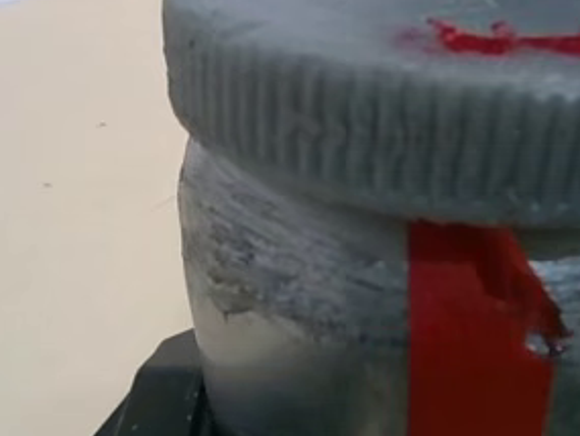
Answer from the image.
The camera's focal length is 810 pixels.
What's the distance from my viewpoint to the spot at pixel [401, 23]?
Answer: 0.059 m, roughly.
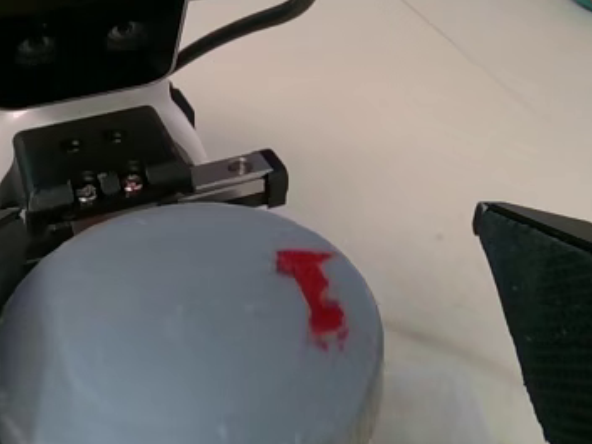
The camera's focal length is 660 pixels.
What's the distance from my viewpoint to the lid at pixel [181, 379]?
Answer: 0.073 m, roughly.
